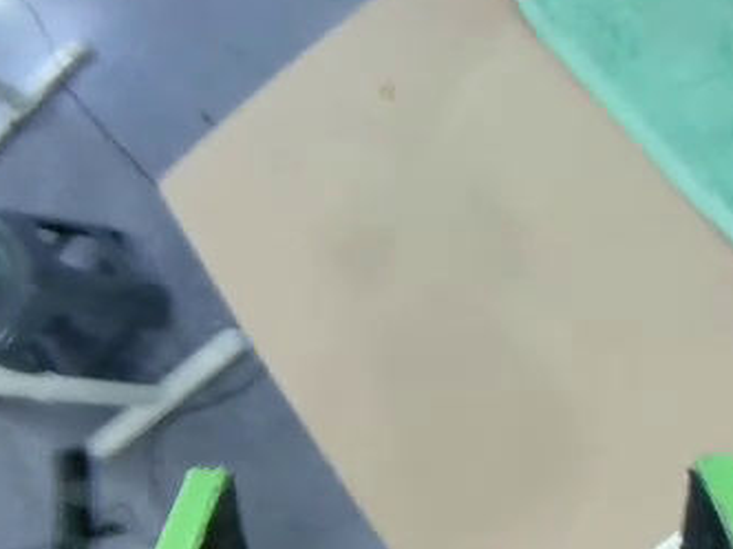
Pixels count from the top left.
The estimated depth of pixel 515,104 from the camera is 29.2in.
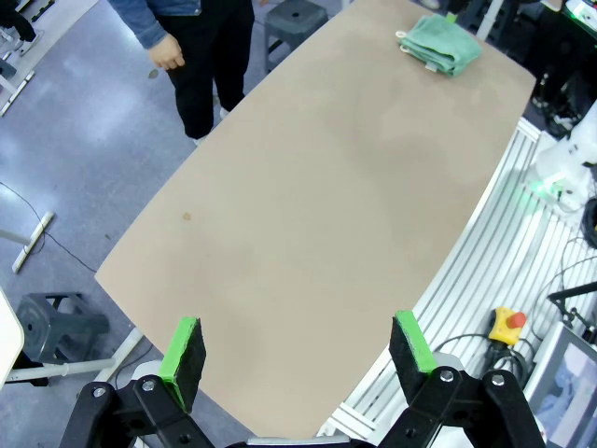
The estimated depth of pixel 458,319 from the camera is 29.7in.
